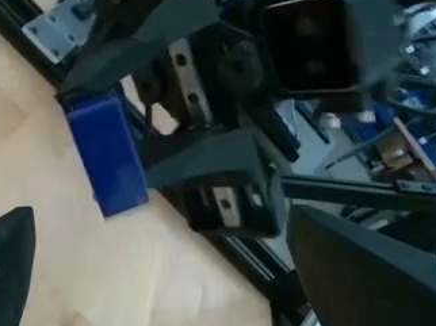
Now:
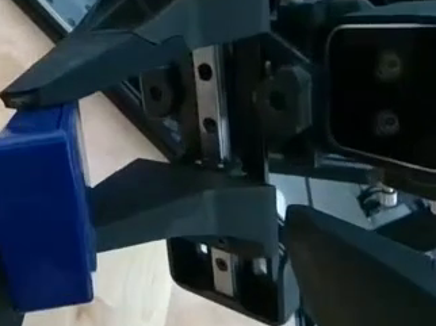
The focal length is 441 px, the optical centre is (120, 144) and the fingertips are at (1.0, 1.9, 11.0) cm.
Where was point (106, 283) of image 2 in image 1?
[88, 298]
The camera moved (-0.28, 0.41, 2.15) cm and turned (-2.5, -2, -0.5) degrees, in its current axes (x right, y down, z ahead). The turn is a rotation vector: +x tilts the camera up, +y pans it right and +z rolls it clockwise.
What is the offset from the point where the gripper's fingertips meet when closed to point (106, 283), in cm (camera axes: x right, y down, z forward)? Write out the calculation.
Match in image 1: (88, 298)
Lens distortion: small
Corrected for the turn = (88, 298) rotated by (2.5, 2, 0.5) degrees = (103, 276)
Parallax in y = 276 - 283 = -7 px, too small to triangulate
Depth by eye ~ 31.4 cm
Right of the camera = (x - centre x) * depth / focal length = (106 - 120) * 31.4 / 441 = -1.0 cm
Down from the camera = (y - centre y) * depth / focal length = (283 - 144) * 31.4 / 441 = 9.9 cm
From the fingertips = (right, down, depth) - fingertips = (-1.0, 9.9, 31.4) - (1.0, 1.9, 11.0) = (-2.0, 8.0, 20.4) cm
Between the fingers? no
